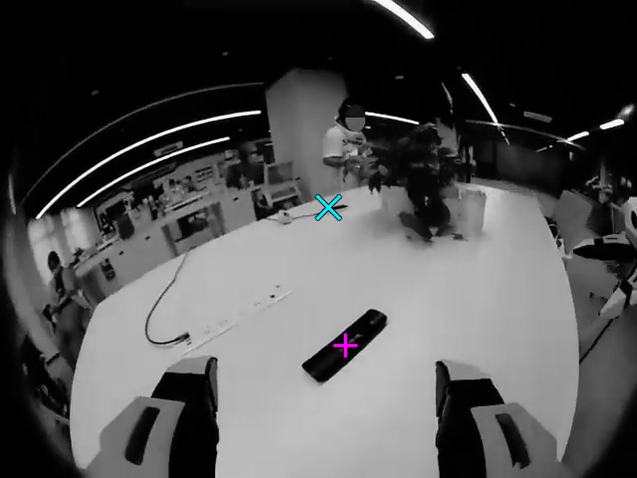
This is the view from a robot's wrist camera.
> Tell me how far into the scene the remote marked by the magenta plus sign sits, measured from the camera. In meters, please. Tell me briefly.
The remote marked by the magenta plus sign sits about 0.279 meters away.
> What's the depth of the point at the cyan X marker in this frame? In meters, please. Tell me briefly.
Roughly 0.983 meters from the viewpoint.
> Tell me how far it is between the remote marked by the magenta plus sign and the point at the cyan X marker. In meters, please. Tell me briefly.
Approximately 0.787 meters.
